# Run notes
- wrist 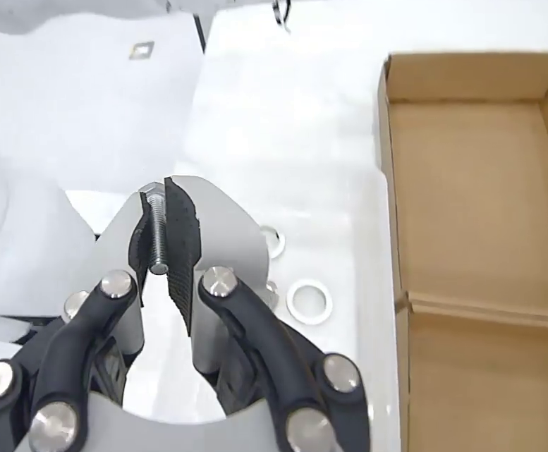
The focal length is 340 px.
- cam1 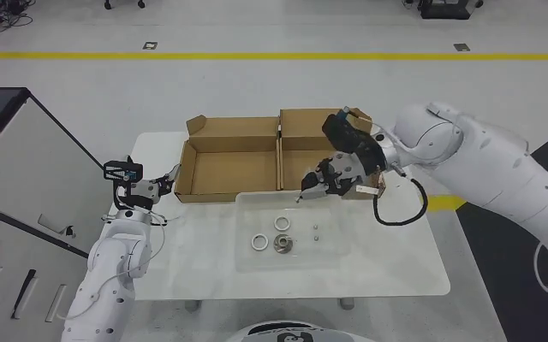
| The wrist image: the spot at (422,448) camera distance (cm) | 36 |
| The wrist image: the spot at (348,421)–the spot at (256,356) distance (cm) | 2 |
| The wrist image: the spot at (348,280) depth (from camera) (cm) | 43 |
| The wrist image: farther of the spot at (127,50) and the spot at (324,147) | spot at (127,50) |
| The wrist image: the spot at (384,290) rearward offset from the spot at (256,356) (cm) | 32 |
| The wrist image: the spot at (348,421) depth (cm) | 7 |
